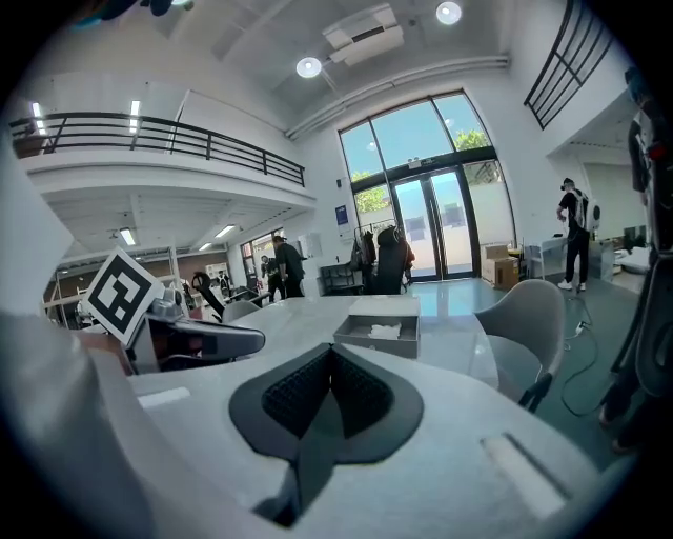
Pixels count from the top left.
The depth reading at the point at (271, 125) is 3.39 m.
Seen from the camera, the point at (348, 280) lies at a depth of 3.82 m.
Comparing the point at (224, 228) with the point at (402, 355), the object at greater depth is the point at (224, 228).
